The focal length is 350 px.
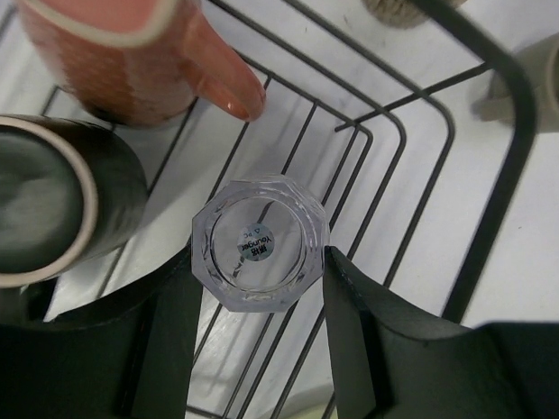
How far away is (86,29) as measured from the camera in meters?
0.095

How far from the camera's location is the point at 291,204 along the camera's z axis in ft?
0.392

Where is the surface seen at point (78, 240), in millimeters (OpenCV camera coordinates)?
(-62, 9, 108)

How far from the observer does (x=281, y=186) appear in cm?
11.9

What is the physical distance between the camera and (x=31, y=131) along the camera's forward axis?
10.1cm

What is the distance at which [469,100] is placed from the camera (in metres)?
0.261

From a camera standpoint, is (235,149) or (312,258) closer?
(312,258)

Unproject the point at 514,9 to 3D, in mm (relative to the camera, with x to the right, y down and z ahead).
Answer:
(178, -152, 265)

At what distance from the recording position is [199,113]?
0.211 meters

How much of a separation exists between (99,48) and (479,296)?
0.300m

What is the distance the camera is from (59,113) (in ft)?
0.627

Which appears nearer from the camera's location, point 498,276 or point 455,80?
point 455,80

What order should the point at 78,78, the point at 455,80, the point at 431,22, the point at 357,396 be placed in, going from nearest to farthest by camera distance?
the point at 357,396, the point at 78,78, the point at 455,80, the point at 431,22

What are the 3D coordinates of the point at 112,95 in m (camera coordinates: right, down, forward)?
(-0.062, -0.042, 0.130)

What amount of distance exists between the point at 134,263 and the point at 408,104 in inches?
8.26

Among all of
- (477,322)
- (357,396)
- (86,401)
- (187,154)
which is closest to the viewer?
(86,401)

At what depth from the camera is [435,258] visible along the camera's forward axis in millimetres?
264

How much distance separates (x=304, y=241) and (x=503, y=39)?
257 millimetres

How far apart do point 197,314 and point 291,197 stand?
5.6 cm

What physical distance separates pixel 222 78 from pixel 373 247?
0.166 meters

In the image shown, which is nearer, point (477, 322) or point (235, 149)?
point (235, 149)

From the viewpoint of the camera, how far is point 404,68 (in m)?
0.245

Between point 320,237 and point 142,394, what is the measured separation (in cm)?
7.1
